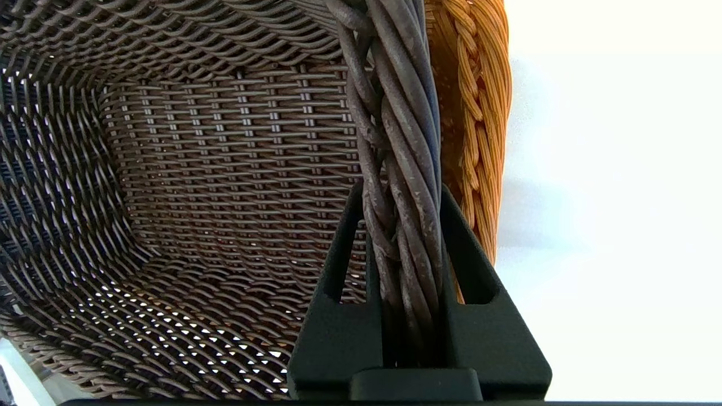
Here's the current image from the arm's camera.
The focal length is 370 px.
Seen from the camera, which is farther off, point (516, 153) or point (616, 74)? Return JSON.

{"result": "point (516, 153)"}

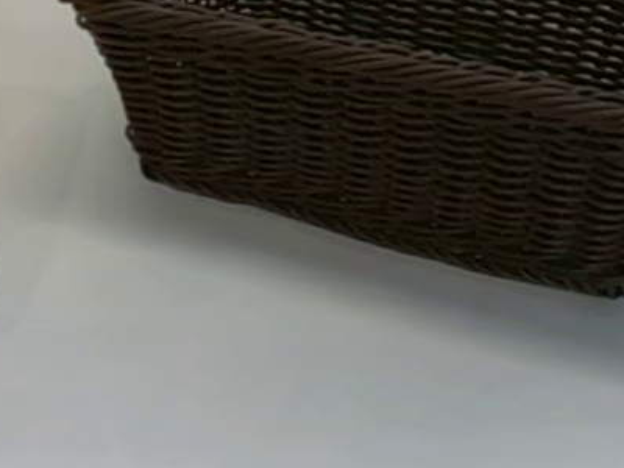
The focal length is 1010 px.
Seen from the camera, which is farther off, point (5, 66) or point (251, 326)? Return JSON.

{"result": "point (5, 66)"}

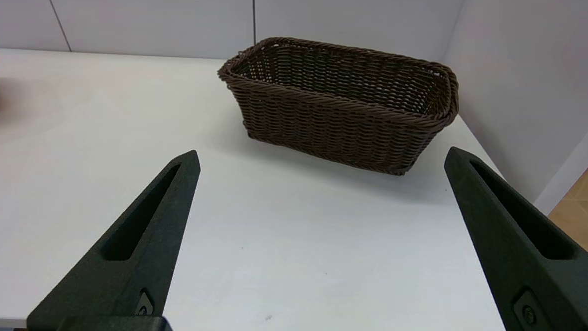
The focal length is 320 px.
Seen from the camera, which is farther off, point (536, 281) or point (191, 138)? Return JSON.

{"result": "point (191, 138)"}

